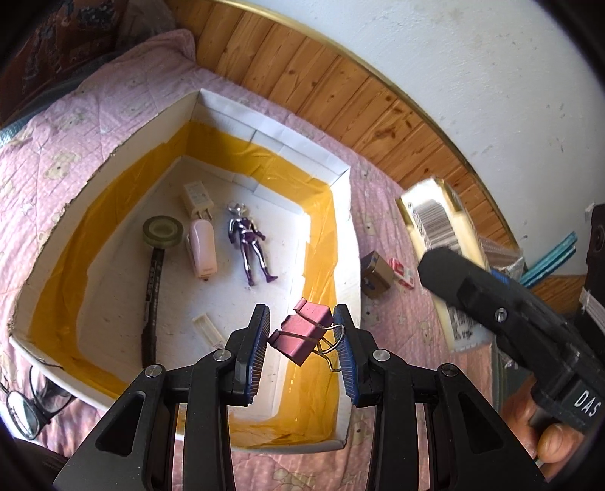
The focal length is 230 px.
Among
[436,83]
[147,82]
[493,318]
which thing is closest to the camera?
[493,318]

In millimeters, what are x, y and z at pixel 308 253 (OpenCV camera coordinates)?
(12, 4, 303)

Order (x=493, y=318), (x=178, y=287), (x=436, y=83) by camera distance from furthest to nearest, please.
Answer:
(x=436, y=83) → (x=178, y=287) → (x=493, y=318)

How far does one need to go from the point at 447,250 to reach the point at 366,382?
2.22 inches

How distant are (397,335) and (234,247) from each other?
0.304 metres

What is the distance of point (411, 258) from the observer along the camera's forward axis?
0.506 metres

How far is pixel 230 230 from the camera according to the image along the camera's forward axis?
285 millimetres

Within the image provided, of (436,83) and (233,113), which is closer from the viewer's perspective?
(233,113)

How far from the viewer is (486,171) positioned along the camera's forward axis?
531 millimetres

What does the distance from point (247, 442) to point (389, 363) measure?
0.100 meters

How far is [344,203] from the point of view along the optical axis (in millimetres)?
262

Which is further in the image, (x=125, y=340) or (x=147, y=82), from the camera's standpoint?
(x=147, y=82)

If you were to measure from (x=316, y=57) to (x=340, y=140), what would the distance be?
9.76 inches

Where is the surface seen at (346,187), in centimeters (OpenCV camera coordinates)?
(5.7, -7.6, 27.0)

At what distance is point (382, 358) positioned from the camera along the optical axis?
0.244ft

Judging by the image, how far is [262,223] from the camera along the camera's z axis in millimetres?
326

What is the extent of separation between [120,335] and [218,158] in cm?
25.6

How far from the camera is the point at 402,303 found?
0.408m

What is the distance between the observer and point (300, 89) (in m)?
0.500

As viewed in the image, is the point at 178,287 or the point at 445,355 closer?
the point at 178,287

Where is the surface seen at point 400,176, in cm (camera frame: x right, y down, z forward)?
(30.7, -22.5, 64.1)

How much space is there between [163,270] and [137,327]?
0.070 meters

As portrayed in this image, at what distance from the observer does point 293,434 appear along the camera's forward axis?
0.137 metres
